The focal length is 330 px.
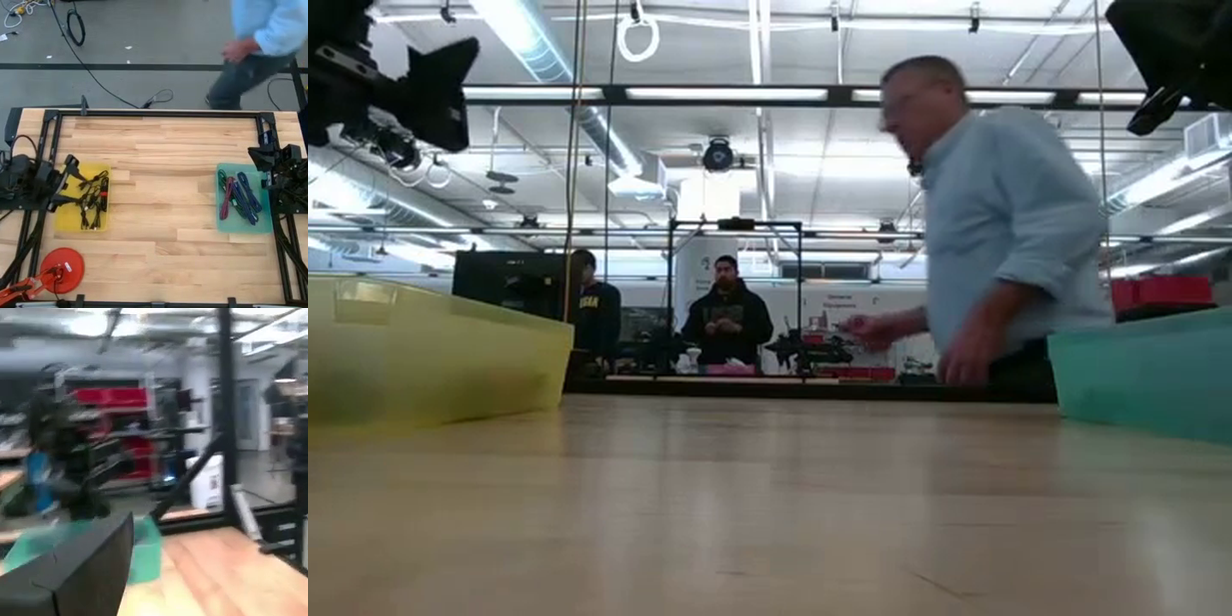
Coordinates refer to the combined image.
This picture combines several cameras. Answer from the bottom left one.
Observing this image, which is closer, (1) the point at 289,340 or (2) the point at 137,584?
(2) the point at 137,584

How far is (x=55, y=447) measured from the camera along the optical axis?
65.0cm

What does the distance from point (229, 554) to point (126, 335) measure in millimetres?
4039

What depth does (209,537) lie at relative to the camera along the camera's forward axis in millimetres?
761

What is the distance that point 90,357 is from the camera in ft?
14.029

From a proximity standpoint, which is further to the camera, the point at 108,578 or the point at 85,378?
the point at 85,378

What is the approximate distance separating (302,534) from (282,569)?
33.2 cm

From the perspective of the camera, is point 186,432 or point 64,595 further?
point 186,432

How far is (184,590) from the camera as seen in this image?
1.750 ft

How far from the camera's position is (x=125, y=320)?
165.92 inches

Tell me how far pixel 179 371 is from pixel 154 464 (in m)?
1.389

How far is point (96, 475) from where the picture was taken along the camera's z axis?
79.6cm

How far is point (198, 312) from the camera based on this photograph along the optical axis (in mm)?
4227

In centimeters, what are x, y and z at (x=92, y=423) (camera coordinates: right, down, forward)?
(-11.0, -7.1, 63.0)

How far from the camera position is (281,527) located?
0.843m

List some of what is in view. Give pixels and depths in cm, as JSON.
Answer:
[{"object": "teal tray", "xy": [145, 556], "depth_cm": 56.5}]

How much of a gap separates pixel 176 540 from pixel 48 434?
35.9 centimetres

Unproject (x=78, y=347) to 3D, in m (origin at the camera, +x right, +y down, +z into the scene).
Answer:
(-0.909, -1.402, 4.223)
